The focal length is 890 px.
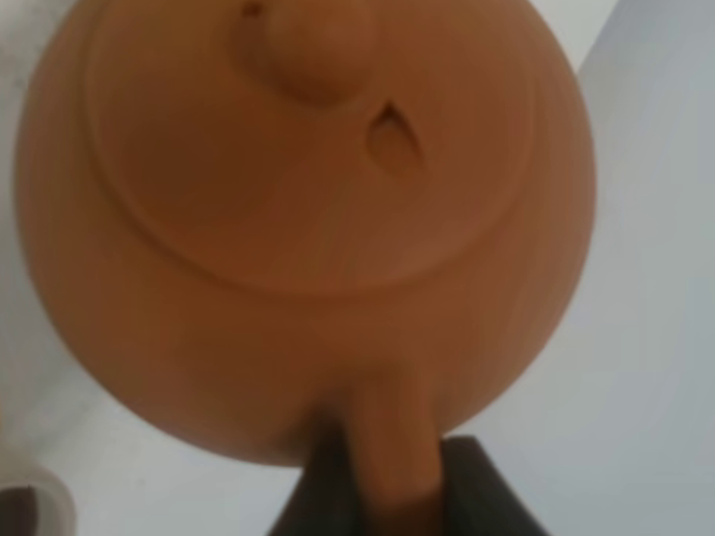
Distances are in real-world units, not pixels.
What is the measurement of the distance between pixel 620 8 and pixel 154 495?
14.67 inches

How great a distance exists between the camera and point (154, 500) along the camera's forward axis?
0.999 ft

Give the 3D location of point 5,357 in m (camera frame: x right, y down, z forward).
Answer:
(-0.085, 0.022, 0.219)

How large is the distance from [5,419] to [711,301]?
1.201ft

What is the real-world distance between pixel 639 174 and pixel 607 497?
173 mm

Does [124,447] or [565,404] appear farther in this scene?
[565,404]

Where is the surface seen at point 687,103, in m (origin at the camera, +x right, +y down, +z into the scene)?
(0.180, -0.090, 0.491)

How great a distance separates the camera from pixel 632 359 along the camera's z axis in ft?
1.54

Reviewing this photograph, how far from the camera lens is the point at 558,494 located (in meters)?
0.46

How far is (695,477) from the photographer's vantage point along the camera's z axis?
0.45 meters

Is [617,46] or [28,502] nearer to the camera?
[28,502]

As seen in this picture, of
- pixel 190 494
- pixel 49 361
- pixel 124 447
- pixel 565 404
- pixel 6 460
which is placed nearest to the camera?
pixel 6 460

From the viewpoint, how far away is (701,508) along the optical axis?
1.468ft

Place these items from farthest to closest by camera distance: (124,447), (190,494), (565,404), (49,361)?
(565,404) > (190,494) > (124,447) > (49,361)

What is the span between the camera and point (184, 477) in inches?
12.43

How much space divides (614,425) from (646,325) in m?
0.06

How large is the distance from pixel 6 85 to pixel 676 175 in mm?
385

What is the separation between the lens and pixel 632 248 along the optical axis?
481mm

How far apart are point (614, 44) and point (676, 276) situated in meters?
0.14

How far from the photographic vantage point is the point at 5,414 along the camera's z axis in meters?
0.23

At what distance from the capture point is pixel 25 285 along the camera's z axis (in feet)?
0.71

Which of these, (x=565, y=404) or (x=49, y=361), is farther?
(x=565, y=404)

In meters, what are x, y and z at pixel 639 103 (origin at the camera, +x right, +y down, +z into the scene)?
(0.157, -0.091, 0.498)
